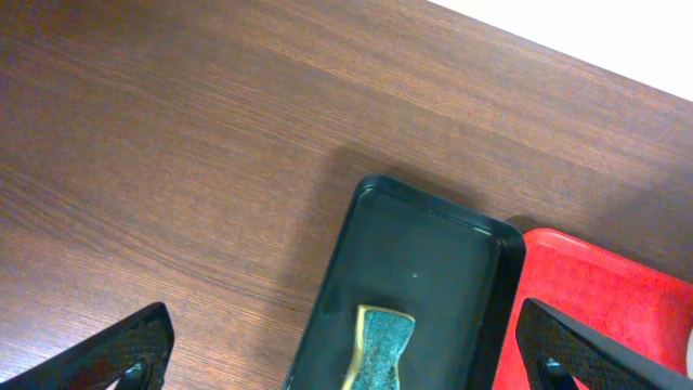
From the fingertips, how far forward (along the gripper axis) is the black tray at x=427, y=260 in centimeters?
24.3 cm.
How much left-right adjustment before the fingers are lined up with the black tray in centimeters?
8.7 cm right.
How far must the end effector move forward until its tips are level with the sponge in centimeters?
18.0 cm.
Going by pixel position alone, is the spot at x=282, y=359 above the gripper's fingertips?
No.
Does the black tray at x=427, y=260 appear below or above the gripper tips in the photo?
Above.
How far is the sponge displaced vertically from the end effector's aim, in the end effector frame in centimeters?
19.0 cm down.
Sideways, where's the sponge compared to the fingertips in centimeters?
3.5 cm right.
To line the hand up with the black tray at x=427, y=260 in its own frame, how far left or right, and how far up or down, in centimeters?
8.7 cm right, 16.0 cm down.
